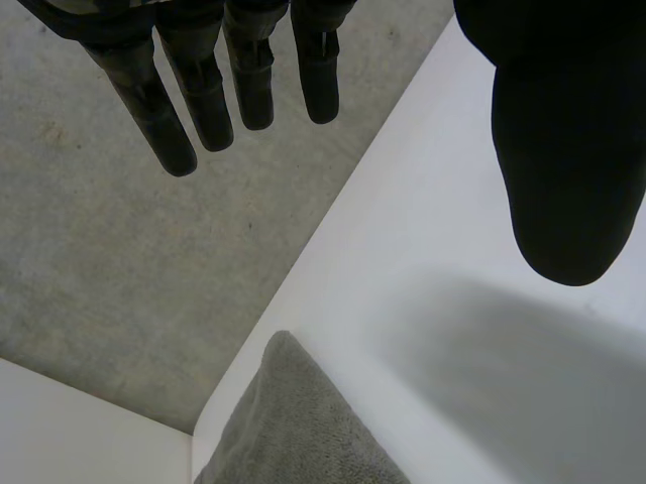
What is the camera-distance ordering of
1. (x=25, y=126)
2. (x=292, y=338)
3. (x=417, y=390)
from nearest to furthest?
1. (x=417, y=390)
2. (x=292, y=338)
3. (x=25, y=126)

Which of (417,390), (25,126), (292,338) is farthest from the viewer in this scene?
(25,126)

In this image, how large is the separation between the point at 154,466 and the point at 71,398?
0.535 ft

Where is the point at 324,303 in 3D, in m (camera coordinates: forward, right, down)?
(0.490, 0.001, 0.071)

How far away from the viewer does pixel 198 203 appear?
63.8cm

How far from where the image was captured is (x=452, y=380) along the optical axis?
25.5 cm

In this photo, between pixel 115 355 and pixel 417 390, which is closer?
pixel 417 390

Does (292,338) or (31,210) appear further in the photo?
(31,210)

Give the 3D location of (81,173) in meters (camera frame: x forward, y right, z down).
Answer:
(0.582, -0.360, -0.106)

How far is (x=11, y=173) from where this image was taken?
55.6cm

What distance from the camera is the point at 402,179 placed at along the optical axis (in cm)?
49.6

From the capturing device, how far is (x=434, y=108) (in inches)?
21.20

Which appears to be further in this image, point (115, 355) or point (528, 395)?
point (115, 355)

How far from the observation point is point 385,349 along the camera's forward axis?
333 mm

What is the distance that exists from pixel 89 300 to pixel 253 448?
1.268 ft

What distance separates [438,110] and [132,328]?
56.7 cm

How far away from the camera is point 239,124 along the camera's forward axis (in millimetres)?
641

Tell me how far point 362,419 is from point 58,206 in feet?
1.765

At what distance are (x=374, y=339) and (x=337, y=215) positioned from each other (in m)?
0.316

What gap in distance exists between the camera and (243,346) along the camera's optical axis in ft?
2.239

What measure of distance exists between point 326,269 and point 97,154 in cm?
38.2

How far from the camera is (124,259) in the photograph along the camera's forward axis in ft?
2.022

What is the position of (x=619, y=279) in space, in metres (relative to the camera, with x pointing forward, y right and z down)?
(0.201, 0.151, 0.018)
